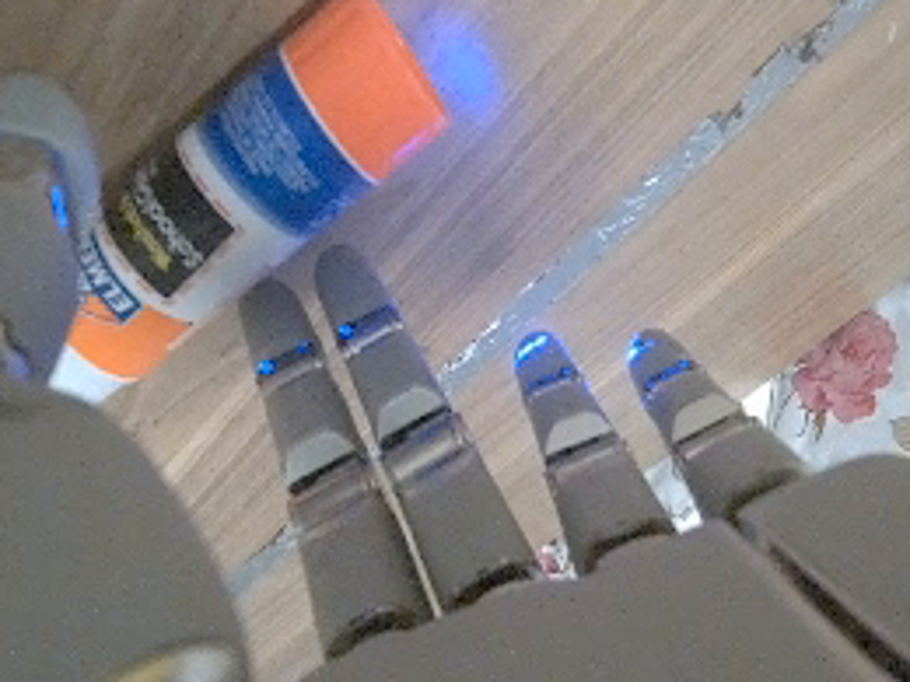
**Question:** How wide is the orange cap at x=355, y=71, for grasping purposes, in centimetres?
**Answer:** 1.8 centimetres

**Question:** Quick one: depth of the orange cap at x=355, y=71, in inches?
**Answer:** 5.0 inches

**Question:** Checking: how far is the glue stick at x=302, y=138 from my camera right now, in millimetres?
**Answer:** 129 millimetres

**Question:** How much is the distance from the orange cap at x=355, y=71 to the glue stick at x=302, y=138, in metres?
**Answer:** 0.013 metres

